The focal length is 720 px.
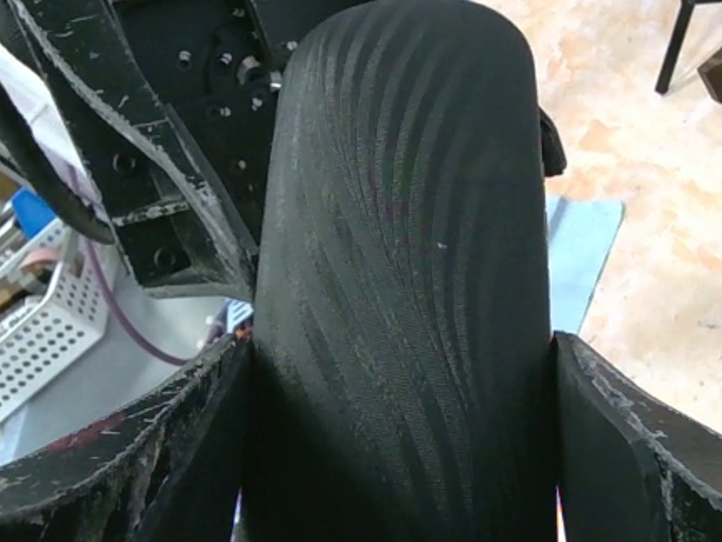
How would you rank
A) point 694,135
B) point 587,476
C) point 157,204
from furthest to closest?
point 694,135
point 157,204
point 587,476

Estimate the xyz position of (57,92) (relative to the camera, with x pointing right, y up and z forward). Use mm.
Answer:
(-82, 49, 202)

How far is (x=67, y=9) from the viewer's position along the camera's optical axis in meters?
0.19

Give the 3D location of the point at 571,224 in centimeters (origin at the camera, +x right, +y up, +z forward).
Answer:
(14.4, 3.2, 48.2)

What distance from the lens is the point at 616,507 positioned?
0.324 feet

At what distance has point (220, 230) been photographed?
0.17 metres

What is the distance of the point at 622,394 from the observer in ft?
0.35

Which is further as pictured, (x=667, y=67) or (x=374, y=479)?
(x=667, y=67)

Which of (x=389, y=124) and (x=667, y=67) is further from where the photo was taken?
(x=667, y=67)

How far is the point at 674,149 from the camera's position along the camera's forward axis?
458mm

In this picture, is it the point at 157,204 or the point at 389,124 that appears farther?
the point at 157,204

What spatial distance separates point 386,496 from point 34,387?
34.67 inches

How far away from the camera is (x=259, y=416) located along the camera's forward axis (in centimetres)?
13.0

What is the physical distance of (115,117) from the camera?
0.18m

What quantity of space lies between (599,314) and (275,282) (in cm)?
33.2

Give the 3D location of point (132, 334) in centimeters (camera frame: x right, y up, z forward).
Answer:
(-24.9, -6.9, 82.0)

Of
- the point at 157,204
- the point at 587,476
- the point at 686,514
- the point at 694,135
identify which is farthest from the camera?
the point at 694,135

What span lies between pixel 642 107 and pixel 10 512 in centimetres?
51.0

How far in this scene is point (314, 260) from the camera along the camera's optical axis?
132 mm

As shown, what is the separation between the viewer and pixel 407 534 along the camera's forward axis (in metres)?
0.12

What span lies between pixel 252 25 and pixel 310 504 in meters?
0.16

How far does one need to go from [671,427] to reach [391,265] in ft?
0.18

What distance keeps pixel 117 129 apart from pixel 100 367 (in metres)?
0.71
